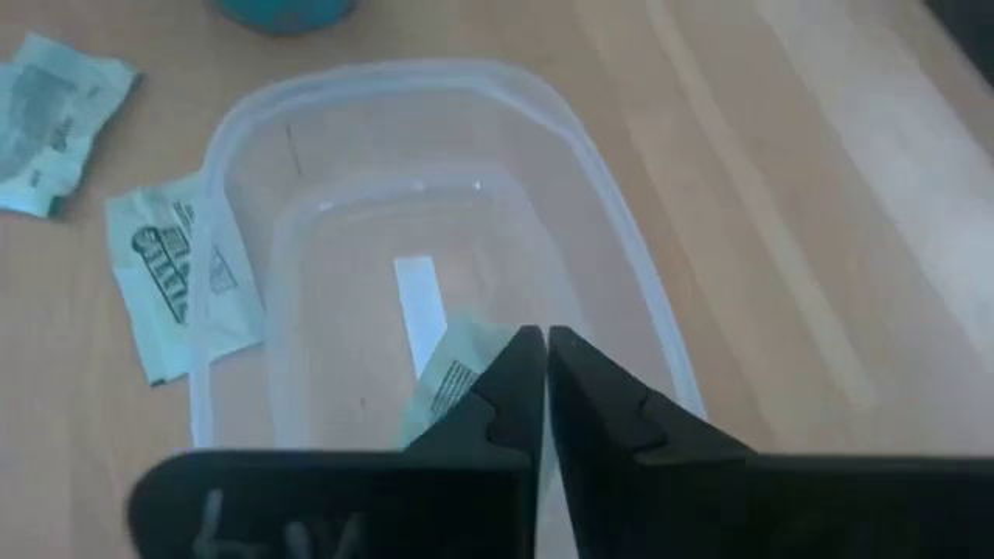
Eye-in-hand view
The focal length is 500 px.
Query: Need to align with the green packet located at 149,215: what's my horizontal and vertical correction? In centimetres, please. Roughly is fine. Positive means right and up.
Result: -12, +2
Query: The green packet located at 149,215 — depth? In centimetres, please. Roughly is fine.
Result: 15
